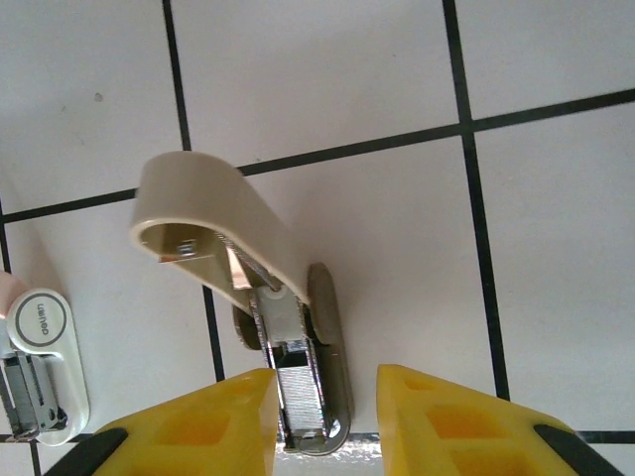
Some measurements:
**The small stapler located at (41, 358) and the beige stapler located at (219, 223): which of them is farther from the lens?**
small stapler

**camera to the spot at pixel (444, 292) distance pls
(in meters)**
0.128

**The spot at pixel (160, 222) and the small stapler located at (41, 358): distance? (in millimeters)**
131

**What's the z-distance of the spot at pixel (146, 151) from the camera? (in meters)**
0.154

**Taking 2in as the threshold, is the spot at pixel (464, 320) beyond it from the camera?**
Yes.

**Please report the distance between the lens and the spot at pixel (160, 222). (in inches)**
2.8

